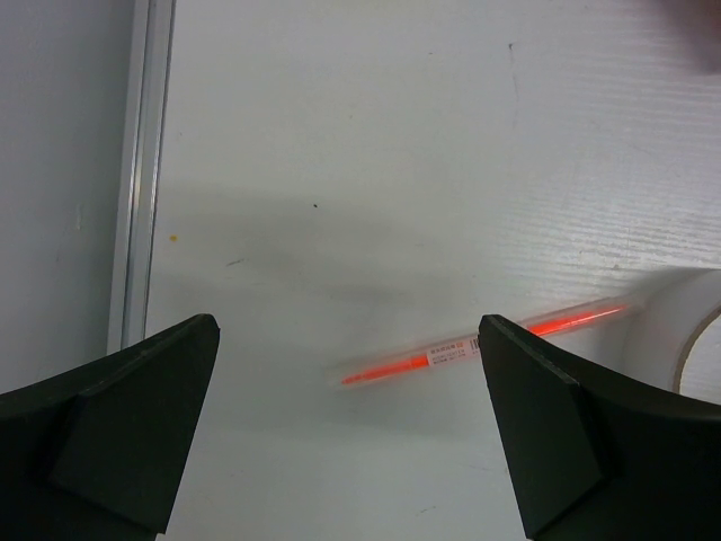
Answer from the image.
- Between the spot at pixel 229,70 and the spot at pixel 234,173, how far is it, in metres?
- 0.054 m.
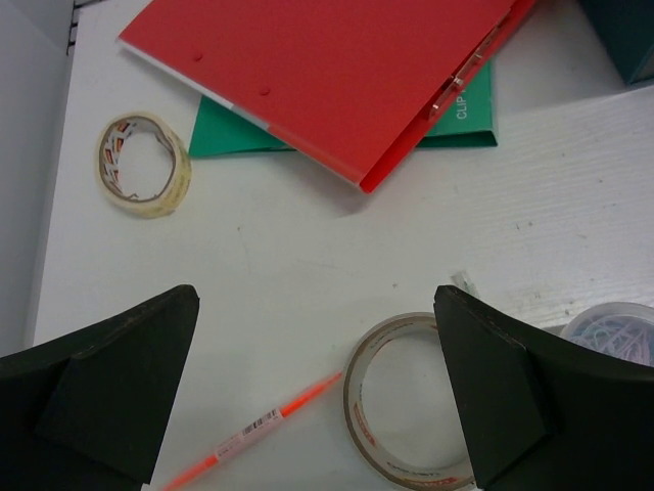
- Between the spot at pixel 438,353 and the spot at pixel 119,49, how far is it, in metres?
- 0.415 m.
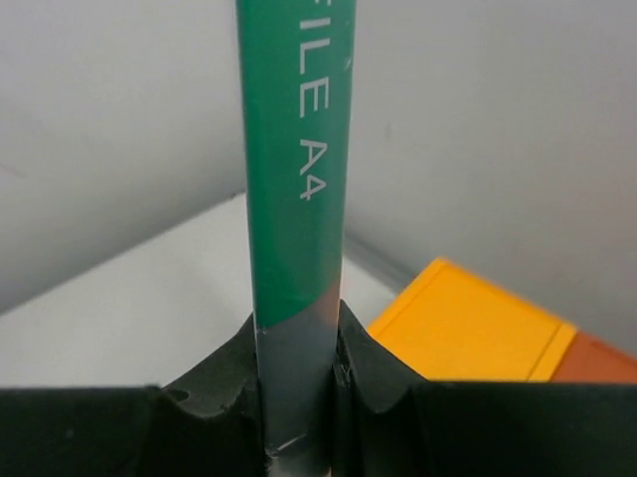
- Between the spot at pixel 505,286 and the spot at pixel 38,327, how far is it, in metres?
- 0.661 m.
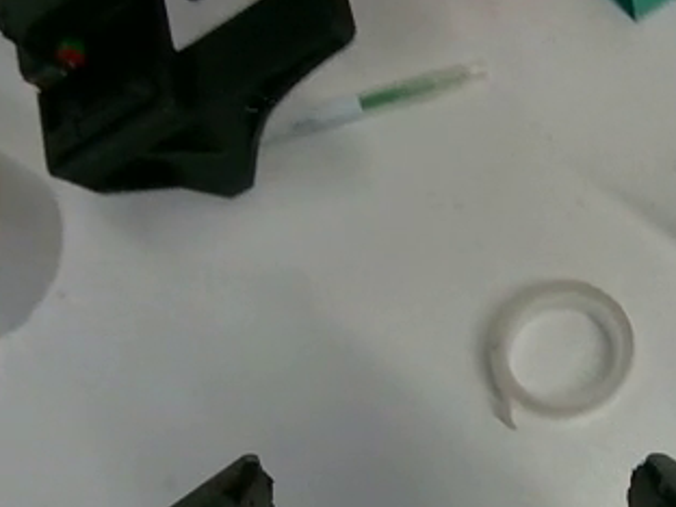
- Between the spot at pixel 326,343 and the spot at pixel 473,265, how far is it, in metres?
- 0.065 m.
